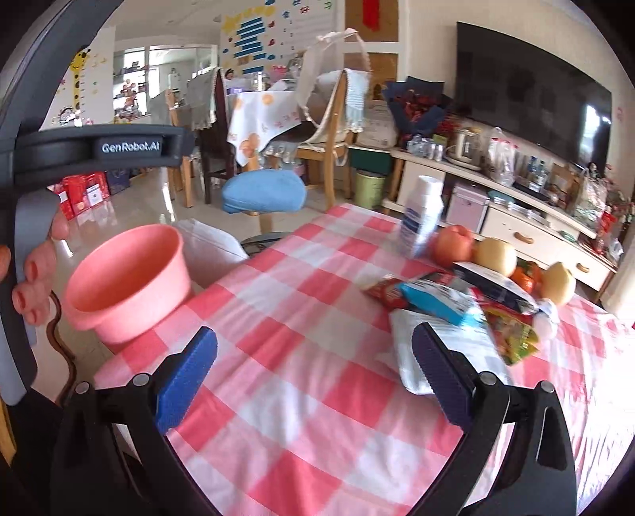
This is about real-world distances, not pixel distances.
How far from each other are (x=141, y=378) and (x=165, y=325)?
230mm

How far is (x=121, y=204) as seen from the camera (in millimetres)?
1846

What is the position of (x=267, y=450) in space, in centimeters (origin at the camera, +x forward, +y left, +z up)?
(15.4, 3.9, -16.0)

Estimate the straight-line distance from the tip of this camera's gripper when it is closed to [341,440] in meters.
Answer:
0.12

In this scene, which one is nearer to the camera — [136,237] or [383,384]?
[383,384]

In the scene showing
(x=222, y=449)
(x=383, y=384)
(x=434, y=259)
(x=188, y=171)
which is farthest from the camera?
(x=188, y=171)

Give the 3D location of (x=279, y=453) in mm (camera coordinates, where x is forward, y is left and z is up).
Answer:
(153, 29, -161)

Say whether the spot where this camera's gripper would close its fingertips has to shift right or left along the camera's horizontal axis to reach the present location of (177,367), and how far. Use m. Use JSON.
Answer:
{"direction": "left", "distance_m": 0.051}

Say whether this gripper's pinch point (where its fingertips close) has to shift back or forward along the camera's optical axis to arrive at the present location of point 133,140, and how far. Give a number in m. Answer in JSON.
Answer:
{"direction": "back", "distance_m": 0.055}

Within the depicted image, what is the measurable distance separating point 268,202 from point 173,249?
0.43 metres

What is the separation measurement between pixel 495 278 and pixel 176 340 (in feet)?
1.37

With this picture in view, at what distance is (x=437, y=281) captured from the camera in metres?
0.31

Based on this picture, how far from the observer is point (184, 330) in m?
0.25

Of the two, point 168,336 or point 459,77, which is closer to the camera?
point 168,336

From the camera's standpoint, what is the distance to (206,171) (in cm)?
157.4

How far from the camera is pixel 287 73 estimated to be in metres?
1.15

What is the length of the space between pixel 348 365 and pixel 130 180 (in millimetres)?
3514

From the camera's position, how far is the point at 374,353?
0.24 metres

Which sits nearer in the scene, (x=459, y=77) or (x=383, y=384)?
(x=383, y=384)

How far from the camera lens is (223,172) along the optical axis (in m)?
1.62

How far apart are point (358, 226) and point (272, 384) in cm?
34.6

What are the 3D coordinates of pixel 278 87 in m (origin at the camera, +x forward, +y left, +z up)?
(1.155, 0.205, 1.001)

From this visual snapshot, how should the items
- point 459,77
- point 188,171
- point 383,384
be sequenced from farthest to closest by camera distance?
point 188,171 > point 459,77 > point 383,384

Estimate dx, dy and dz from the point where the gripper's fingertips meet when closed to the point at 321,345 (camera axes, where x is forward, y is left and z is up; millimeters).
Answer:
(120, -7, -56)

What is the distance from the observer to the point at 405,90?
1.16 meters

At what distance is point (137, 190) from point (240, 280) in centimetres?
271.5

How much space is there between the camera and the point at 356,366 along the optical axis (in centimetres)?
22.8
